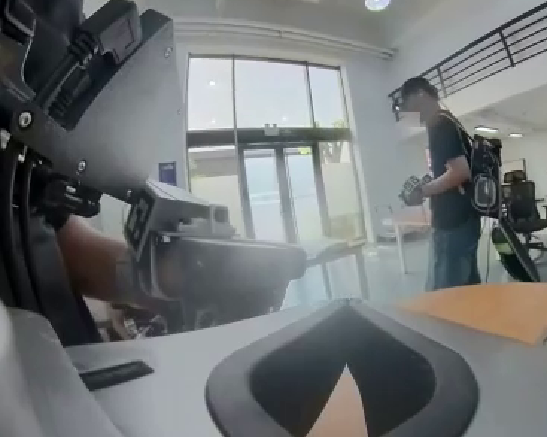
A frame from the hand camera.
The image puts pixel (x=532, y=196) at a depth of two hundred three centimetres.
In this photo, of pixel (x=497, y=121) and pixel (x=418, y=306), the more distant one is pixel (x=497, y=121).
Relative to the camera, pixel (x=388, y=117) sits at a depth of six hundred sixteen centimetres.
